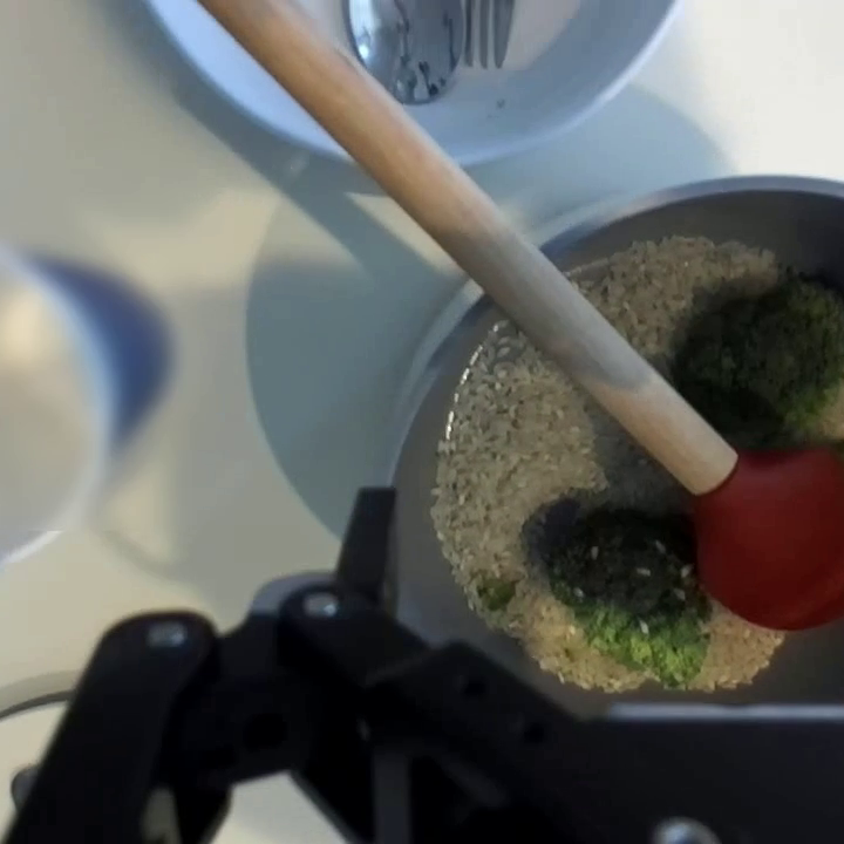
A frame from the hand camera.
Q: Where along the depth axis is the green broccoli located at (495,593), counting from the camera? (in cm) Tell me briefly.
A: 32.6cm.
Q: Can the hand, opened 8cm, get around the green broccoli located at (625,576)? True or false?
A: true
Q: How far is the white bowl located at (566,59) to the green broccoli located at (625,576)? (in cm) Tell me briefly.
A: Around 17.8cm.
